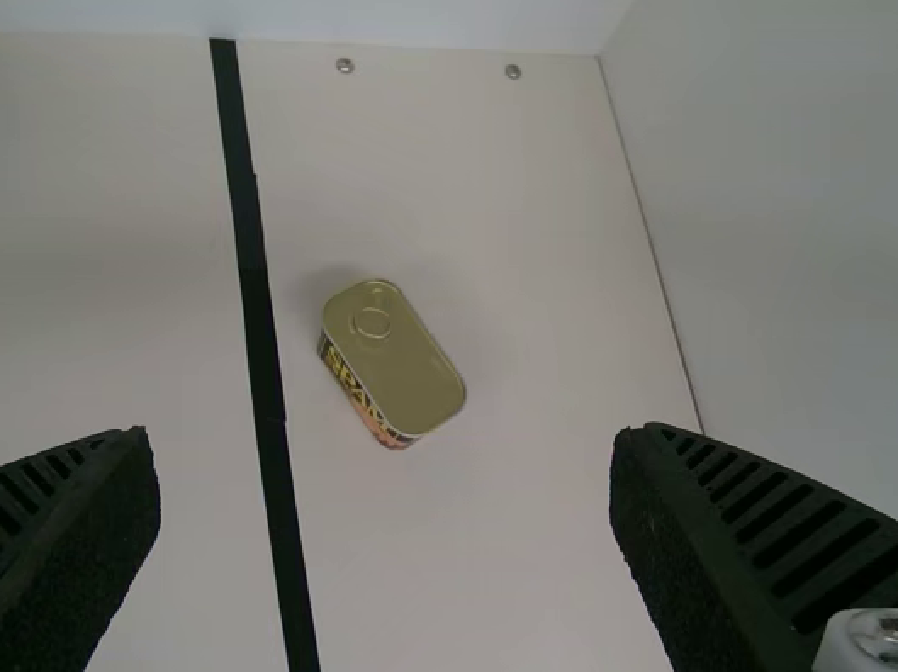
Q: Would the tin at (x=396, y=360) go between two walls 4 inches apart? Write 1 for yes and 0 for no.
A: 1
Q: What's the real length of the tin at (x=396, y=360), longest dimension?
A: close to 4.0 inches
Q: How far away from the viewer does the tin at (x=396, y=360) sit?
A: 15.8 inches or so.
